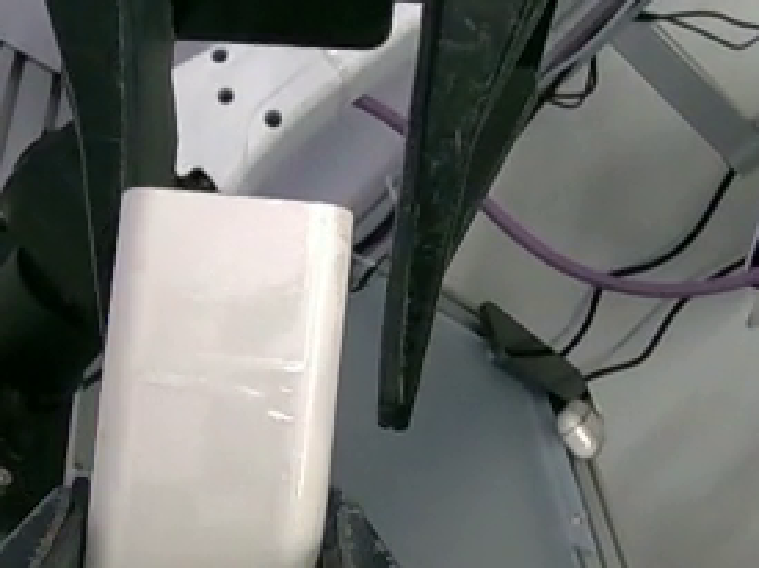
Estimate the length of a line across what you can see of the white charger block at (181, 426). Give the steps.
Actual size ≈ 2.9 cm
Endpoints: (100, 419), (331, 440)
Apparent size = √((331 - 100)² + (440 - 419)²) = 232 px
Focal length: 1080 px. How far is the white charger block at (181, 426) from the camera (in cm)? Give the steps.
Distance = focal length · actual size / apparent size = 1080 · 2.9 / 232 = 13.5 cm
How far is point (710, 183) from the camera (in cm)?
87.4
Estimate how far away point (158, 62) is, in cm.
17.3
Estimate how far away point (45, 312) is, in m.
0.49
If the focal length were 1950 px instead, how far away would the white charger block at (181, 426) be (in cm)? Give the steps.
Distance = focal length · actual size / apparent size = 1950 · 2.9 / 232 = 24.4 cm
